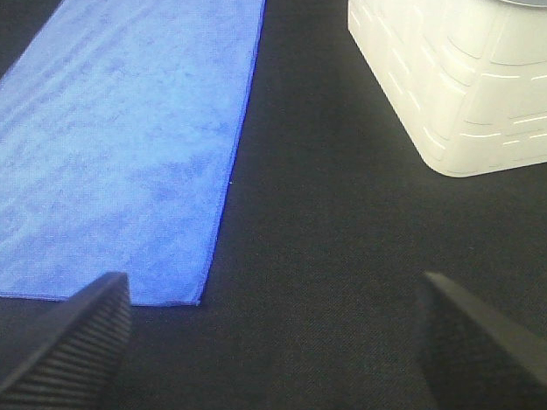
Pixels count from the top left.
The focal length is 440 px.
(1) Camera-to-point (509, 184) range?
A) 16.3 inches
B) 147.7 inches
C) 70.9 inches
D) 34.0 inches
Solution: A
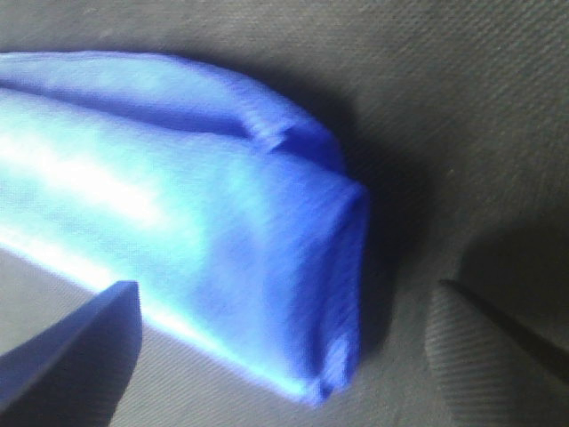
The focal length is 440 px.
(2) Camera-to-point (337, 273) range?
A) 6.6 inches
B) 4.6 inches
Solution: B
